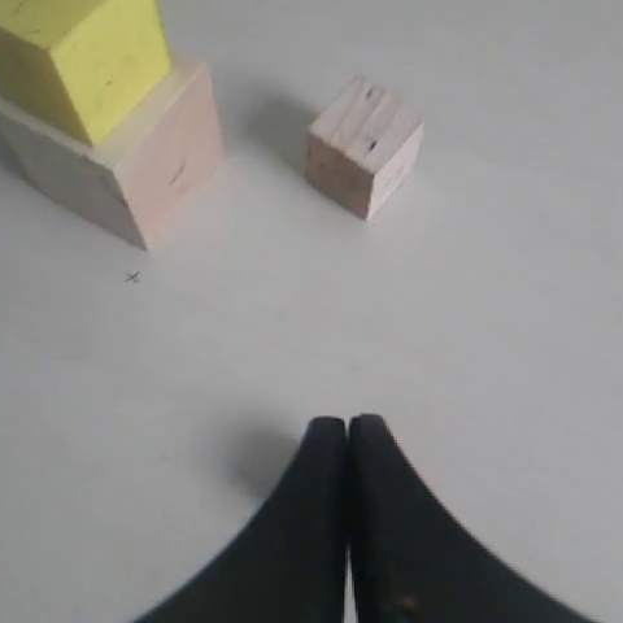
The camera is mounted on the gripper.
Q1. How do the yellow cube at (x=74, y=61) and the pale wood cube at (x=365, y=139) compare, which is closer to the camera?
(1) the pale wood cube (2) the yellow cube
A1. (2) the yellow cube

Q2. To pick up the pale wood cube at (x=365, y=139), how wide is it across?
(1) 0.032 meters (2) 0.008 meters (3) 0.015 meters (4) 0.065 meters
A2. (4) 0.065 meters

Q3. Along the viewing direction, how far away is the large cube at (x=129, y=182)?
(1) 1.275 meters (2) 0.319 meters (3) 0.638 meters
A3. (2) 0.319 meters

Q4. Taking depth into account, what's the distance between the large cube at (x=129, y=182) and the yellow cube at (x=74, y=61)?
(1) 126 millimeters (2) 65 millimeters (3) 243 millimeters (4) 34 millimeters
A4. (2) 65 millimeters

